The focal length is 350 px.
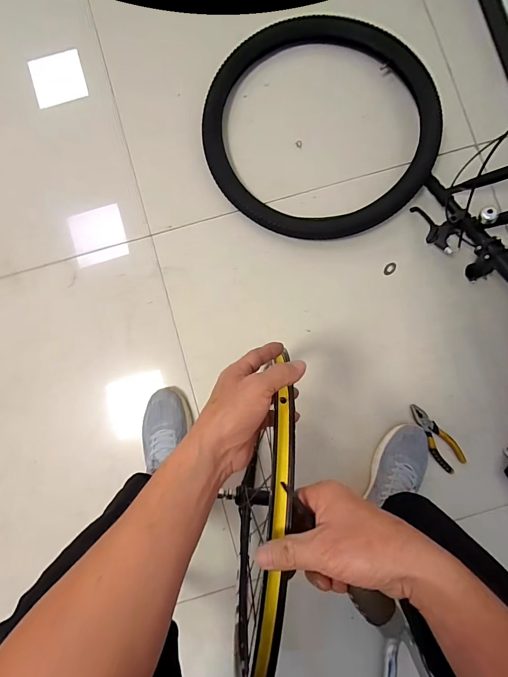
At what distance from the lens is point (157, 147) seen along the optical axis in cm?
84.7

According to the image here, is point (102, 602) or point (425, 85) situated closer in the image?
point (102, 602)

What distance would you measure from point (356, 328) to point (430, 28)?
0.69 metres

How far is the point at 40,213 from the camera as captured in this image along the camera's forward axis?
2.677 ft

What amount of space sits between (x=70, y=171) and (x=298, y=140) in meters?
0.54

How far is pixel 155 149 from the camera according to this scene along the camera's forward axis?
84.3cm

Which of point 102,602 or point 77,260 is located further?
point 77,260

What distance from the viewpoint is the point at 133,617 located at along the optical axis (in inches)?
9.46

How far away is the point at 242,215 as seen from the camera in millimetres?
813

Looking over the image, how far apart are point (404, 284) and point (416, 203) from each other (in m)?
0.18

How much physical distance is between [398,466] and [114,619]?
61.1 centimetres

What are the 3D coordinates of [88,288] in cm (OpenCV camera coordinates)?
(-38.1, -11.6, 81.1)

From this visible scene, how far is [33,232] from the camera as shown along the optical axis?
818mm

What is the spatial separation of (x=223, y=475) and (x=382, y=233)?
26.48 inches

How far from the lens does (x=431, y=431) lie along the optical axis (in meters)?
0.77

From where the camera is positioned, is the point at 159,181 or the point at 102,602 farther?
the point at 159,181

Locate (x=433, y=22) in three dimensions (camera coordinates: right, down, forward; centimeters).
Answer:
(39.9, -70.3, 78.2)

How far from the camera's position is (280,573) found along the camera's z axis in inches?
12.72

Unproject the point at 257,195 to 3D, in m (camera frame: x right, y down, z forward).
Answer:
(0.008, -0.326, 0.802)

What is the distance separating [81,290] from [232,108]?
0.55 meters

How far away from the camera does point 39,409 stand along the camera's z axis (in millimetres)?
788
